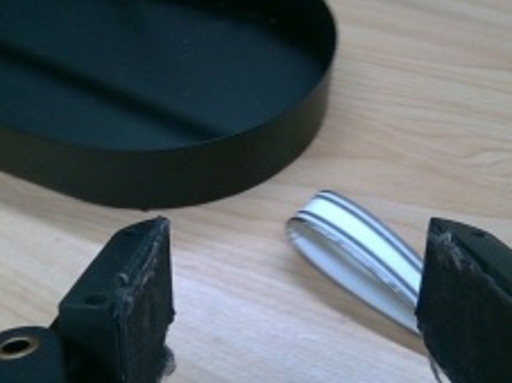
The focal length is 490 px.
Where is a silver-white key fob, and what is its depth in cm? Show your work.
Position in the image: (361, 257)
Endpoints: (344, 289), (387, 230)
Size in the image = √((387 - 344)² + (289 - 230)²) = 73 px
Physical size ≈ 2.3 cm
Depth = focal length × physical size / size in the image = 490 × 2.3 / 73 = 15.4 cm
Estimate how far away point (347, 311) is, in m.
0.160
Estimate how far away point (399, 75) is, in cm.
24.2
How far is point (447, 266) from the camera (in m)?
0.093
